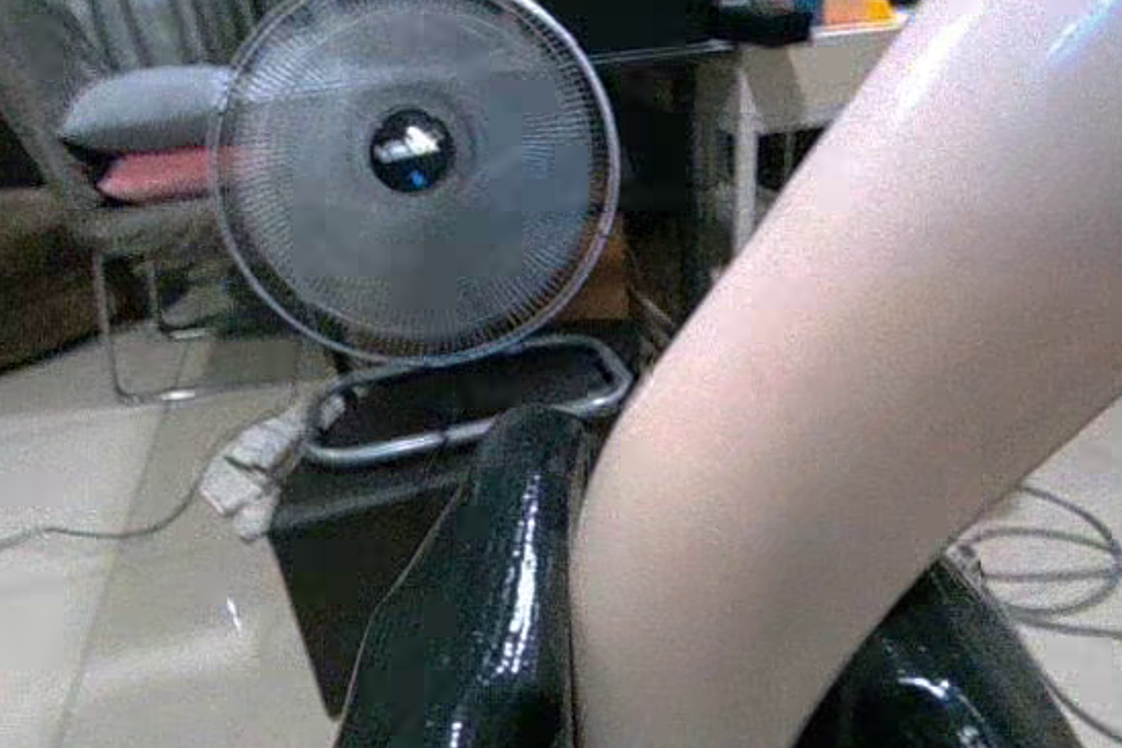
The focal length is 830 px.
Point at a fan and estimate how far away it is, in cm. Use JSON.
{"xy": [416, 148], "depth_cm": 85.6}
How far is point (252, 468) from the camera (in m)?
1.33
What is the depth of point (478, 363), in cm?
106.2
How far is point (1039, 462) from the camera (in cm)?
6.3
